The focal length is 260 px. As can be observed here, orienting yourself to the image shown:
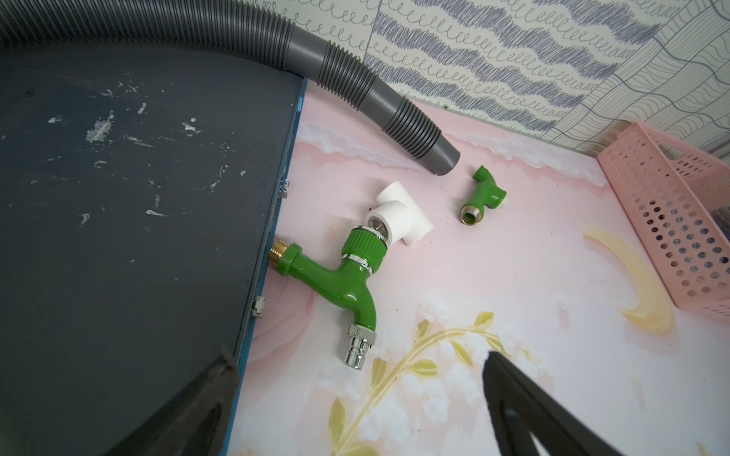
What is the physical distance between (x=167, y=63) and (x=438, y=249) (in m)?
0.337

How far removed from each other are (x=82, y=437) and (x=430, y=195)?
340 mm

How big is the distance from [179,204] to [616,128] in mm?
768

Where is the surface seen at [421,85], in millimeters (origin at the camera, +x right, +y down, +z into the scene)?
(108, -231, 460)

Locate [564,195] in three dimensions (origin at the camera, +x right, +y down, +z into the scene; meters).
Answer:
(0.349, -0.044, 0.438)

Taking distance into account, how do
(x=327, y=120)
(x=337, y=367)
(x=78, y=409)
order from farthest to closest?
(x=327, y=120) → (x=337, y=367) → (x=78, y=409)

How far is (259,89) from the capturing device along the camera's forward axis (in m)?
0.275

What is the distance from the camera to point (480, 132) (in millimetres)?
455

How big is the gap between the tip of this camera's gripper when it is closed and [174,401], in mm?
57

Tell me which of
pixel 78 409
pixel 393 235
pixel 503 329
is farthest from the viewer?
pixel 503 329

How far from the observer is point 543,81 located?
45.4cm

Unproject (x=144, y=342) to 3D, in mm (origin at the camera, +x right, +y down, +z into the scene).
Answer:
(-125, 65, 147)

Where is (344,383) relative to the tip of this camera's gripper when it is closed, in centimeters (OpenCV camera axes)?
(-1.3, 6.9, 10.7)

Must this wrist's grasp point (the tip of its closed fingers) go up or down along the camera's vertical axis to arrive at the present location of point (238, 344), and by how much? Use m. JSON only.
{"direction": "down", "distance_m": 0.021}

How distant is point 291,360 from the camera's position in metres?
0.200

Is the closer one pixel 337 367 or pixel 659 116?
pixel 337 367

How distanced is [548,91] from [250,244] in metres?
0.564

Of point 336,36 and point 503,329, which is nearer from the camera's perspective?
point 503,329

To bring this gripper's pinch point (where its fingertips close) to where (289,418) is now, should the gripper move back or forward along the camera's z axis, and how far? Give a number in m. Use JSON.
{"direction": "forward", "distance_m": 0.087}

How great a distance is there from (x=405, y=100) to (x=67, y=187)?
0.314 meters

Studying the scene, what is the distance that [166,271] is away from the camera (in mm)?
167

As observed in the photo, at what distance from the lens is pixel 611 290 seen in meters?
0.354

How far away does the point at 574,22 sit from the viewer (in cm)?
38.2

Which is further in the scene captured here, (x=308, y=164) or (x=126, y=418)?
(x=308, y=164)

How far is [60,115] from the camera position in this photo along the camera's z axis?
19.8 centimetres

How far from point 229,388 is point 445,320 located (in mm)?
214

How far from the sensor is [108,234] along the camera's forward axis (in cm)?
16.8
